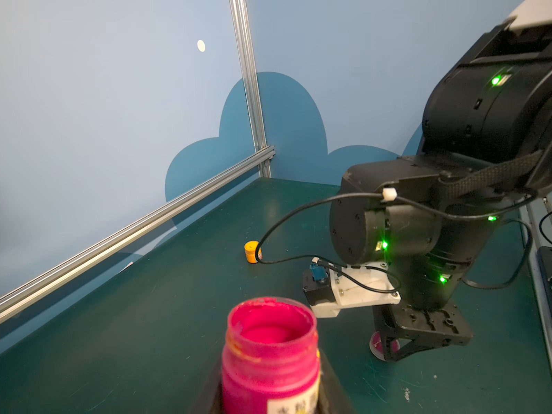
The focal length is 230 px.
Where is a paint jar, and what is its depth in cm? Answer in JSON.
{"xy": [288, 385], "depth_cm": 6.2}
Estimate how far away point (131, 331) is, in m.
0.388
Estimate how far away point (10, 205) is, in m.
0.401
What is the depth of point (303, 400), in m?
0.064
